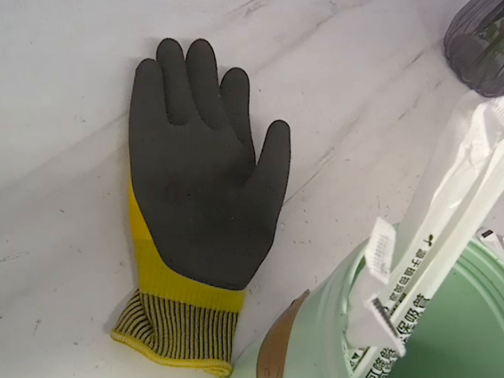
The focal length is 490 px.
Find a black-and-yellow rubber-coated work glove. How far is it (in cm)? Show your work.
Pixel: (204, 195)
Opposite edges: (191, 367), (215, 64)
Apparent size = √((215 - 191)² + (367 - 64)²) = 304 px
Real size ≈ 22.0 cm
Depth = focal length × real size / apparent size = 490 × 22.0 / 304 = 35.5 cm
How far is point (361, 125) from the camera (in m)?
0.46
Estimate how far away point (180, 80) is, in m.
0.37
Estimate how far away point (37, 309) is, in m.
0.28
